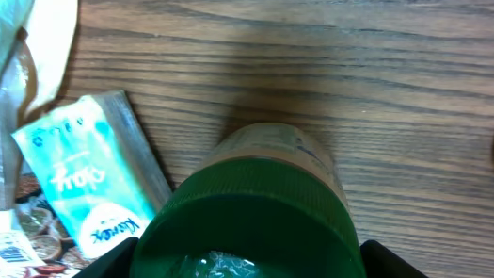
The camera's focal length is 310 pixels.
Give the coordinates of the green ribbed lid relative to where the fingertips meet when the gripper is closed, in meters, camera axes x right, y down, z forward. -0.002, -0.019, -0.022
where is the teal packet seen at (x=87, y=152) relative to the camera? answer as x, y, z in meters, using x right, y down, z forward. -0.081, 0.004, 0.141
